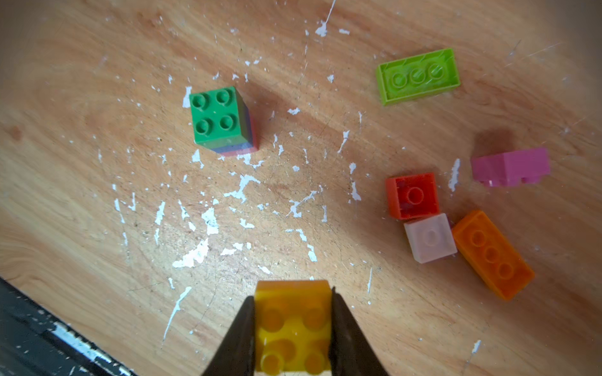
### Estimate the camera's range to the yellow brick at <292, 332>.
Around 3.3 inches

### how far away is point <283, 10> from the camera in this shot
Around 8.0 inches

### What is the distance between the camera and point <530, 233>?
Around 7.8 inches

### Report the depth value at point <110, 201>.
Around 7.8 inches

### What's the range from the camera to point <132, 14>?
Around 7.9 inches

